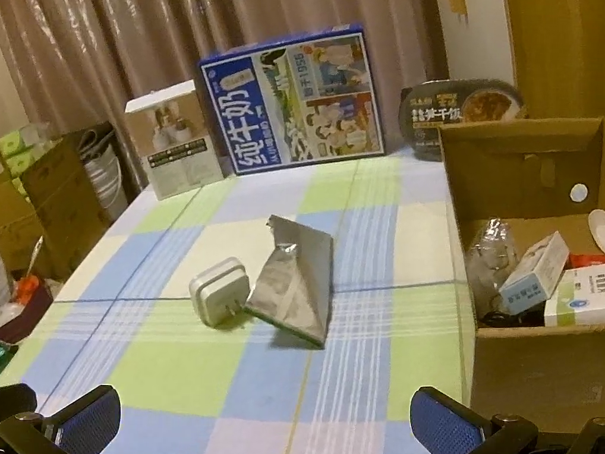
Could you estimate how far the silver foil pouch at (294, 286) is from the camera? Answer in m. Roughly 0.422 m.
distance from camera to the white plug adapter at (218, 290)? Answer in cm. Maybe 44.9 cm.
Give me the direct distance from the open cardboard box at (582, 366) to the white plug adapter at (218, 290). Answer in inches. Best guess: 13.3 in.
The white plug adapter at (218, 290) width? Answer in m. roughly 0.064 m
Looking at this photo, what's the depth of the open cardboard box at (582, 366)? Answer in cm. It's 19.5 cm away.
